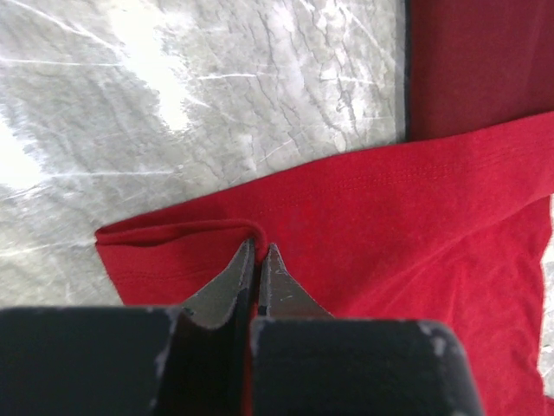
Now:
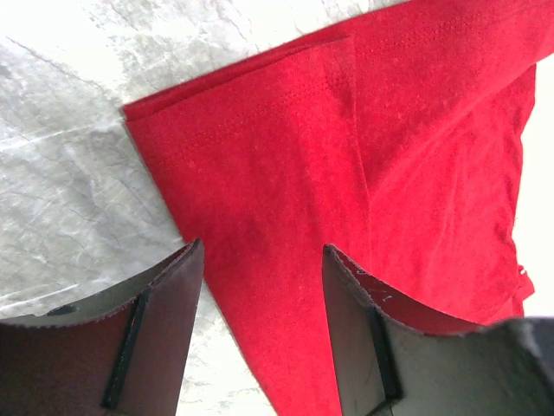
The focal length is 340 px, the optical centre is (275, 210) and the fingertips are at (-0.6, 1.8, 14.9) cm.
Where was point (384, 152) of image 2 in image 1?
[356, 277]
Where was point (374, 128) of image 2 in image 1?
[347, 253]
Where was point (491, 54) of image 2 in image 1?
[468, 198]
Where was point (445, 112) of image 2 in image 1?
[420, 246]
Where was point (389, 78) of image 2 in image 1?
[363, 210]
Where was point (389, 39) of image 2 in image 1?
[362, 177]
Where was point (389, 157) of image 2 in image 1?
[359, 282]
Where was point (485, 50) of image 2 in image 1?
[460, 195]
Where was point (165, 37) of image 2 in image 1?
[144, 176]
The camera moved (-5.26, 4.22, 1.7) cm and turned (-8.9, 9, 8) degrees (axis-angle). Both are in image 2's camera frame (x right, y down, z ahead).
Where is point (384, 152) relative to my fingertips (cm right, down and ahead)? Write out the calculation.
Same point in image 1: (356, 277)
Lens distortion: small
Without the rotation = (356, 277) rotated by (8.9, -9, -8) degrees = (305, 215)
Parallax in x = 305 − 384 = -79 px
Pixels from centre = 305 − 275 = 30 px
Depth = (focal length × move right − pixels from centre × move ahead) / parallax = (340 × (-5.26) − 30 × 1.7) / (-79) = (-1788.4 − 51) / (-79) = -1839.4 / (-79) = 23.3 cm
Right of the camera = (x − centre x) × depth / focal length = (384 − 275) × 23.3 / 340 = 7.5 cm
Down from the camera = (y − centre y) × depth / focal length = (152 − 210) × 23.3 / 340 = -4.0 cm
From the fingertips = (right, down, depth) − fingertips = (7.5, -4.0, 23.3) − (-0.6, 1.8, 14.9) = (8.1, -5.8, 8.4) cm
Between the fingers? no
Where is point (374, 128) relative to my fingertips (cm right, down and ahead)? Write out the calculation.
Same point in image 1: (347, 253)
Lens distortion: small
Without the rotation = (347, 253) rotated by (8.9, -9, -8) degrees = (294, 193)
Parallax in x = 294 − 374 = -80 px
Pixels from centre = 294 − 275 = 19 px
Depth = (focal length × move right − pixels from centre × move ahead) / parallax = (340 × (-5.26) − 19 × 1.7) / (-80) = (-1788.4 − 32.3) / (-80) = -1820.7 / (-80) = 22.8 cm
Right of the camera = (x − centre x) × depth / focal length = (374 − 275) × 22.8 / 340 = 6.6 cm
Down from the camera = (y − centre y) × depth / focal length = (128 − 210) × 22.8 / 340 = -5.5 cm
From the fingertips = (right, down, depth) − fingertips = (6.6, -5.5, 22.8) − (-0.6, 1.8, 14.9) = (7.2, -7.3, 7.9) cm
Between the fingers? no
